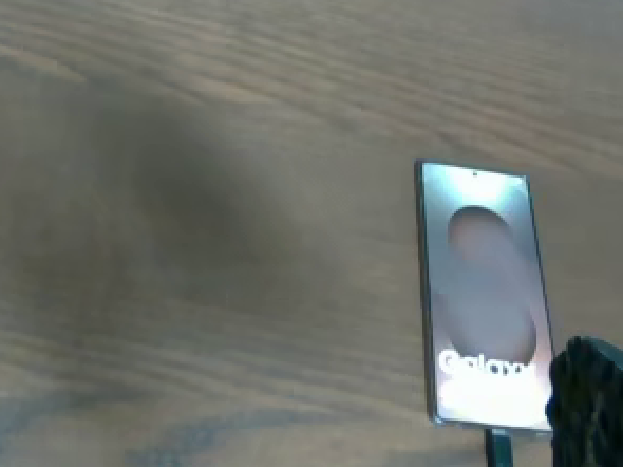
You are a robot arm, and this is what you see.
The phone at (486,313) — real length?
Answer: From one end to the other, the phone at (486,313) is roughly 15.8cm.
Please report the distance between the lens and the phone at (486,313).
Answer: The camera is separated from the phone at (486,313) by 40.3cm.
